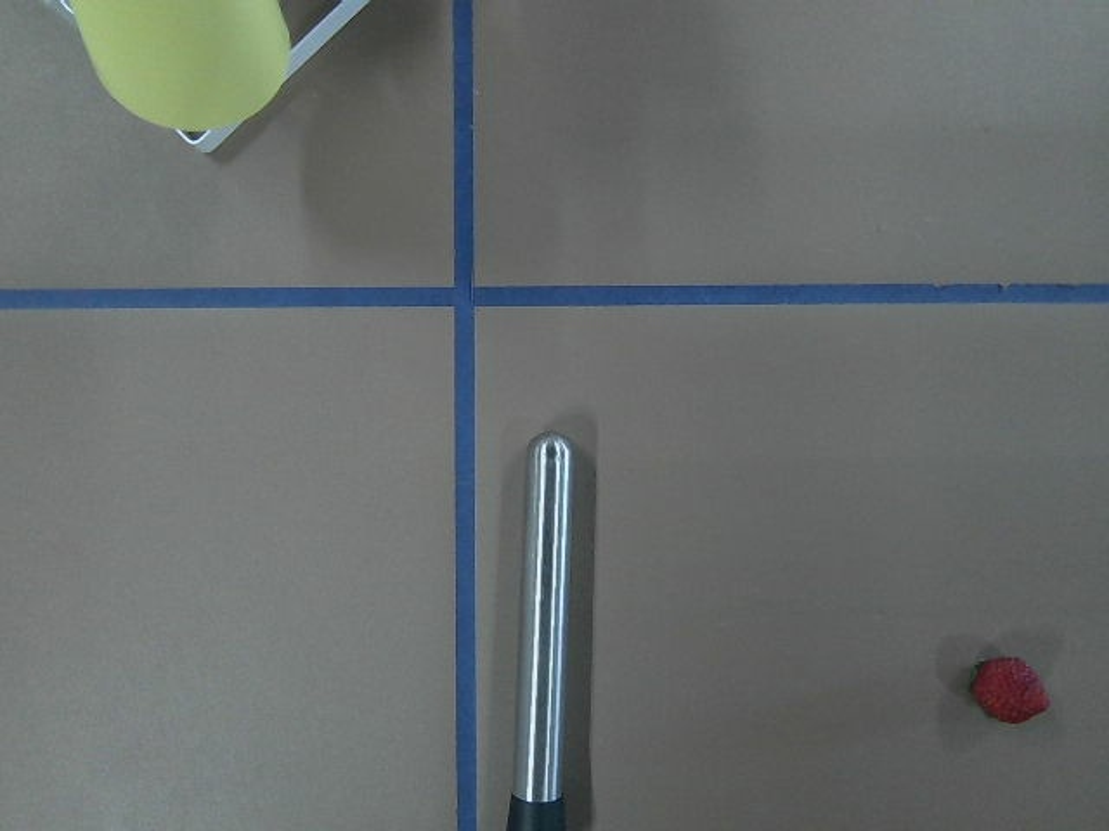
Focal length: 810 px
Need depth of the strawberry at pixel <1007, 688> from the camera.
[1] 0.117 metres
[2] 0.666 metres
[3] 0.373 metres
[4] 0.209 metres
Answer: [3]
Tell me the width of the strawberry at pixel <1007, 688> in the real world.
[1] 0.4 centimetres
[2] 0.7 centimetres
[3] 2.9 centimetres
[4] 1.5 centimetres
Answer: [3]
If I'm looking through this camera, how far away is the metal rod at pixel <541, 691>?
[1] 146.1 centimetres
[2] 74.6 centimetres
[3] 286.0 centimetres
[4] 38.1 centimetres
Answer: [4]
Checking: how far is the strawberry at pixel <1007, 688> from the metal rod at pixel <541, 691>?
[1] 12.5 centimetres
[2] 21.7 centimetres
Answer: [2]
